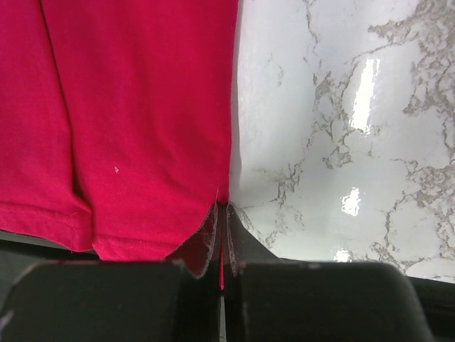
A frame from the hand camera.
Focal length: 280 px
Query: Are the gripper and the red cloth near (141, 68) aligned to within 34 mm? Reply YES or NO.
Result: NO
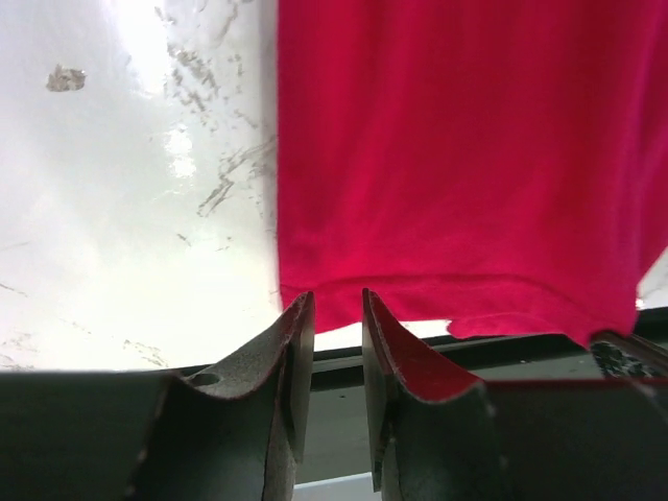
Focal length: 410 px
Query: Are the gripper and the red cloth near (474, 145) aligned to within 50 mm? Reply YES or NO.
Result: NO
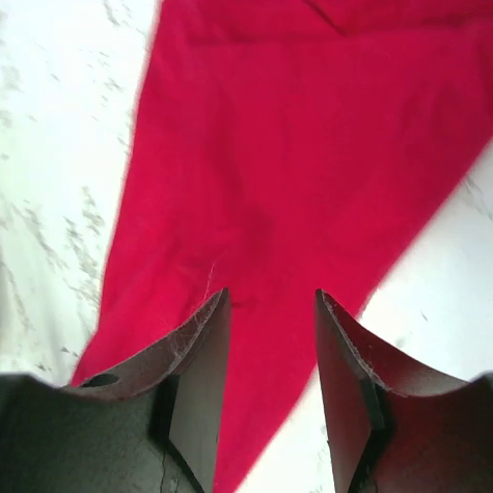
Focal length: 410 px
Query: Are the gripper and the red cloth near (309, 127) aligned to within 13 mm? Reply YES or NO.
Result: NO
